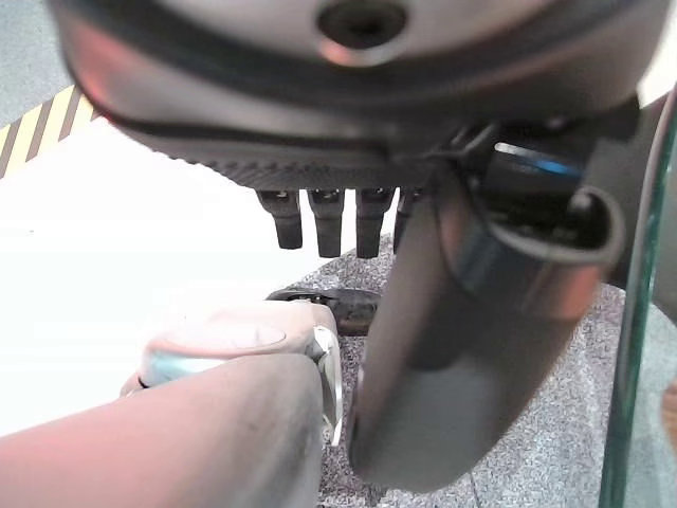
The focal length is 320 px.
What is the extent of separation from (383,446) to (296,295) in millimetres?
394

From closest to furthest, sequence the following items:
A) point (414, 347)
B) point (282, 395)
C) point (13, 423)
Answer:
point (414, 347) < point (282, 395) < point (13, 423)

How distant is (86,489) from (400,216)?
5.66 inches

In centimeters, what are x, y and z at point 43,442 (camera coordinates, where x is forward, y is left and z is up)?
(7.9, 7.9, -4.4)

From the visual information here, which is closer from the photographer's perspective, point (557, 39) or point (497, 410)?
point (557, 39)

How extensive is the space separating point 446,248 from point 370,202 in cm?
9.0

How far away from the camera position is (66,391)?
0.46 meters

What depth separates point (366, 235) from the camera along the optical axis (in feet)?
0.55

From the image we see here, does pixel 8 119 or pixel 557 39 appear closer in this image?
pixel 557 39

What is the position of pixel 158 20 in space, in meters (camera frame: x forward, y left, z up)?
(0.041, 0.025, 0.032)

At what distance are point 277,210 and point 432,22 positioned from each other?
103 mm

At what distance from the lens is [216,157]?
6.3 cm

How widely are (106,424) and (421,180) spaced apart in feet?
0.36

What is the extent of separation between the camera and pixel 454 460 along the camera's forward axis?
7.4 centimetres

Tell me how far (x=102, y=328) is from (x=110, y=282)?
2.71 inches

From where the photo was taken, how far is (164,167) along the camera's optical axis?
0.51 m

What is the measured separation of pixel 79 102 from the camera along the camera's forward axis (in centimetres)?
51.5

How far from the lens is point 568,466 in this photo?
19.31 inches

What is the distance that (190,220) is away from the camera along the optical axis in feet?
1.65

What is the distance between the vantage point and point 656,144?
0.572ft

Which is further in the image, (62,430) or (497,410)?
(62,430)

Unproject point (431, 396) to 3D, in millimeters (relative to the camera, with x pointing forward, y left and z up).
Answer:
(64, -15, -25)

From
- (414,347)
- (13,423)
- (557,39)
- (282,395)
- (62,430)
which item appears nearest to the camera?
(557,39)
